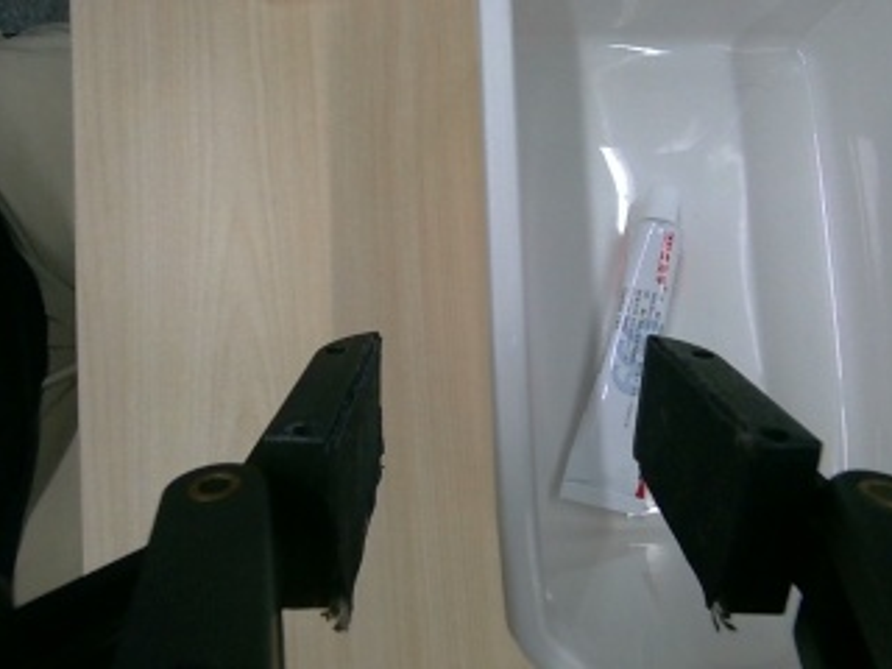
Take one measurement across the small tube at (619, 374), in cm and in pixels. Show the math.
True size: about 12.7 cm
Edge pixels: (605, 508), (636, 220)
Size in the image = sqrt((636 - 605)^2 + (508 - 220)^2) = 290 px
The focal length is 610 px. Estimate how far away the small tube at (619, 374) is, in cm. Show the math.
Distance = focal length * true size / size in the image = 610 * 12.7 / 290 = 26.7 cm
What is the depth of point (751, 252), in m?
0.272
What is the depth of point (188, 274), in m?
0.258
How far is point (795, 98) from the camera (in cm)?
28.1
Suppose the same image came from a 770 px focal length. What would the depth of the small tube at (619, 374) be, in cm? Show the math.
Distance = focal length * true size / size in the image = 770 * 12.7 / 290 = 33.7 cm
